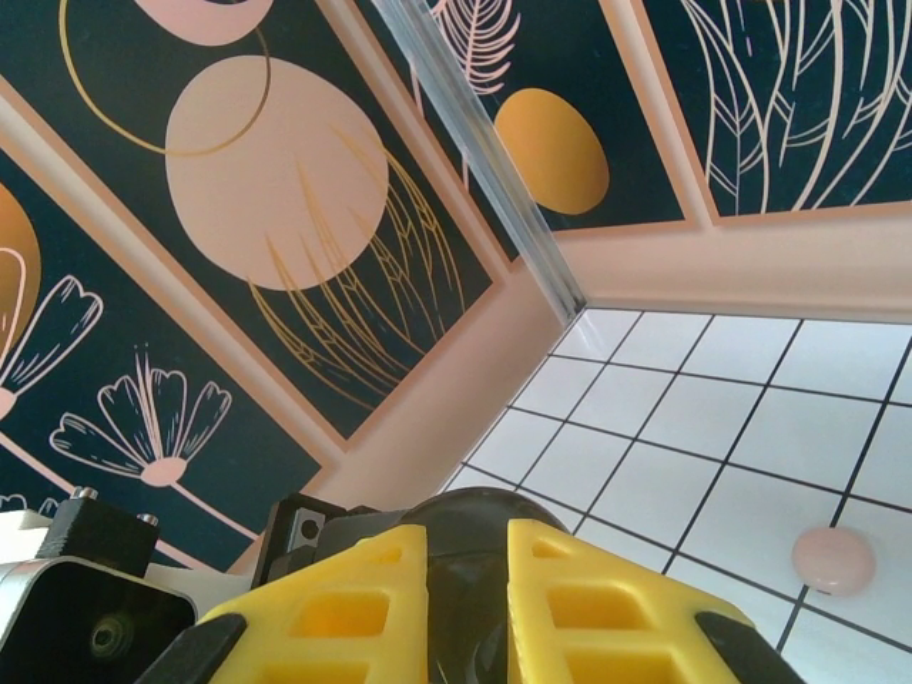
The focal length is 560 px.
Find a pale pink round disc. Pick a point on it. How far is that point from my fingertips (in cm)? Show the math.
Where the fingertips would meet: at (468, 555), depth ~ 9.3 cm
Pale pink round disc: at (834, 559), depth ~ 40.4 cm
Forward = object depth - fingertip depth = 40.4 - 9.3 = 31.1 cm
Right of the fingertips ~ 27.2 cm
Down from the fingertips ~ 11.9 cm
Distance = sqrt(forward**2 + right**2 + down**2) = sqrt(31.1**2 + 27.2**2 + 11.9**2) = 43.0 cm
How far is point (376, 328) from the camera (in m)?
0.719
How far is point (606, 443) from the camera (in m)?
0.622
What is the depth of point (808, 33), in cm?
44.7
